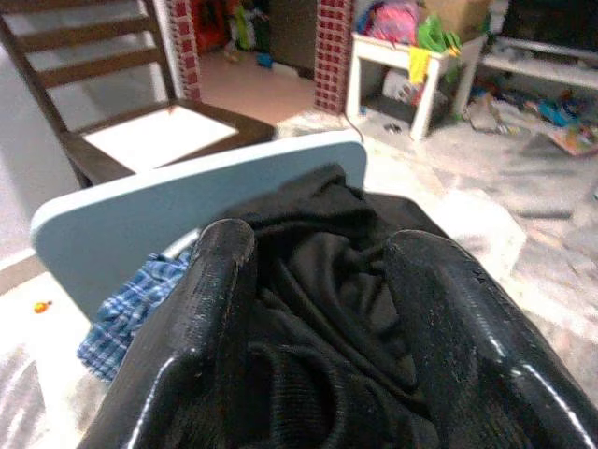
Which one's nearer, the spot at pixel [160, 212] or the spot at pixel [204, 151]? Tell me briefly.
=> Pretty sure it's the spot at pixel [160, 212].
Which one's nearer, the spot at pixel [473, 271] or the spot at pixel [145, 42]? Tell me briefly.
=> Pretty sure it's the spot at pixel [473, 271].
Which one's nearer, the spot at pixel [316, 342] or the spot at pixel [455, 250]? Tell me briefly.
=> Pretty sure it's the spot at pixel [455, 250].
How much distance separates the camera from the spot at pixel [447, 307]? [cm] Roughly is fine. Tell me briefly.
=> Around 7 cm.
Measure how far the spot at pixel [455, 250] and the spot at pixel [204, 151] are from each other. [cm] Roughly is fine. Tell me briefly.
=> I'd say 83 cm.
